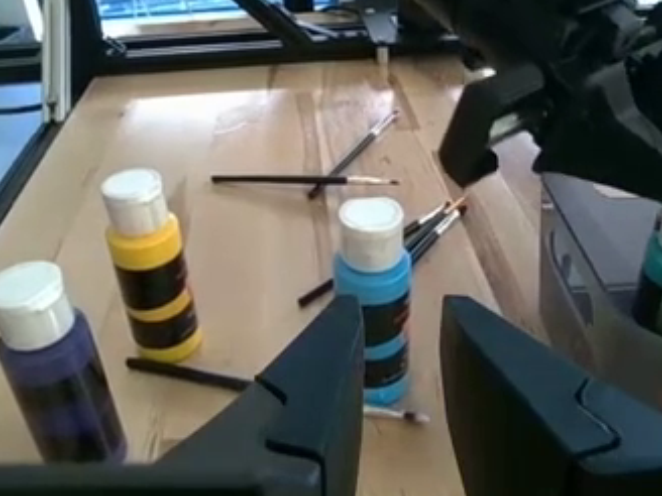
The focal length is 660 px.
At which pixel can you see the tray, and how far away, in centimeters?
(638, 372), 24.3 centimeters

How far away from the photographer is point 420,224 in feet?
1.409

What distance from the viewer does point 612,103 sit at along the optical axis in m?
0.278

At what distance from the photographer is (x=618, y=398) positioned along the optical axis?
0.068 metres

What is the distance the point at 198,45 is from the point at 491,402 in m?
0.693

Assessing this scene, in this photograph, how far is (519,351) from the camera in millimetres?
81

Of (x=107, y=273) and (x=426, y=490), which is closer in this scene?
(x=426, y=490)

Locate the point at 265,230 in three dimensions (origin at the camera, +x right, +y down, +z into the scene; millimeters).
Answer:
(-43, -12, 438)

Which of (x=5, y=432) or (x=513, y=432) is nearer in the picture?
(x=513, y=432)

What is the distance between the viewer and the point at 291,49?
27.17 inches

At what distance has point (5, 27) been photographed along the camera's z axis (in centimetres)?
337.6

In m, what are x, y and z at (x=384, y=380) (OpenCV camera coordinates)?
(0.025, 0.060, 0.300)

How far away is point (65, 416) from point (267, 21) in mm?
518

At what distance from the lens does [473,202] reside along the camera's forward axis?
0.454m

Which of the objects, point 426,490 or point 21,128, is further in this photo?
point 21,128

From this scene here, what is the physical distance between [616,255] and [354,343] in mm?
234

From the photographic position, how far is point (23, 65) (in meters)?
0.677

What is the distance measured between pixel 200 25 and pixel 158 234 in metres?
0.538
